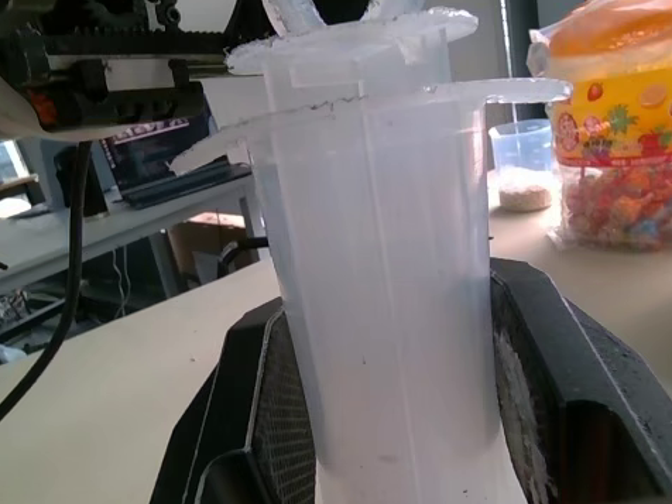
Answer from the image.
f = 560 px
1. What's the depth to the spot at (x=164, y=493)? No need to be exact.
2 inches
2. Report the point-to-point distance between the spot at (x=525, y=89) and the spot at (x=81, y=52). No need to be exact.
4 inches
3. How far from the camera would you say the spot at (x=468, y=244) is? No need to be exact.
3 inches
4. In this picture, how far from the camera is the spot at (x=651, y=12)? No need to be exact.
17 inches
